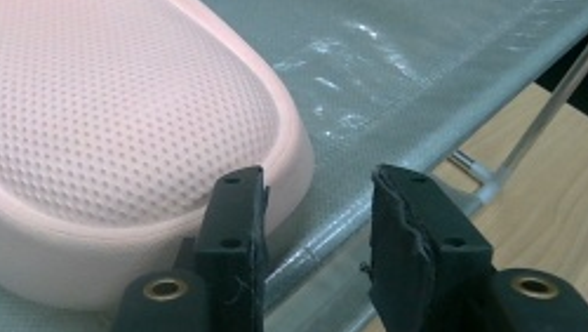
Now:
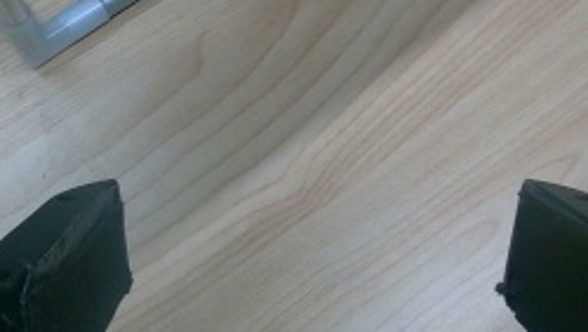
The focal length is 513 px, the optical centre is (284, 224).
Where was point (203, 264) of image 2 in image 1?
out of view
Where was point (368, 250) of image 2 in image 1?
out of view
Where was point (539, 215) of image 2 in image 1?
on the gripper
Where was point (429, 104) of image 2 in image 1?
out of view
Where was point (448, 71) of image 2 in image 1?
out of view
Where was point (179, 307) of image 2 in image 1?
out of view
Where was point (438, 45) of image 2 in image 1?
out of view
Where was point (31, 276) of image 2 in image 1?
on the gripper
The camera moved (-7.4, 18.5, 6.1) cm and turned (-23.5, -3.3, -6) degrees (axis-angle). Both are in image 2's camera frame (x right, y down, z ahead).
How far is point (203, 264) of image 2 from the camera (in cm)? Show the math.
Same point in image 1: out of view, so can't triangulate
Depth: about 18.8 cm
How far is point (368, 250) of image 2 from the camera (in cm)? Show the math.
Same point in image 1: out of view, so can't triangulate
Depth: about 19.7 cm
